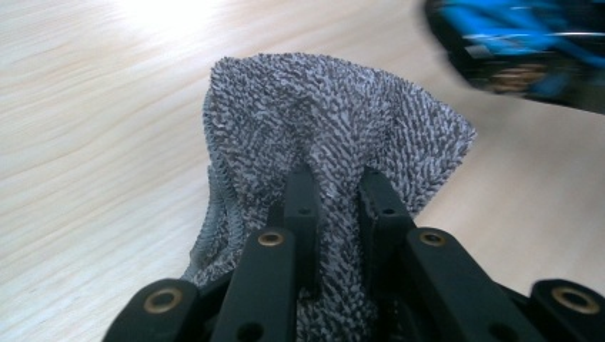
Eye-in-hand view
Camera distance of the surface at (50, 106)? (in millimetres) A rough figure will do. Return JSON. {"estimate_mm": 168}
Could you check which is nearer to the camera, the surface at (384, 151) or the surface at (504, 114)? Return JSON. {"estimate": "surface at (384, 151)"}
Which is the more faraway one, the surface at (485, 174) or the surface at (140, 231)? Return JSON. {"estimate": "surface at (485, 174)"}
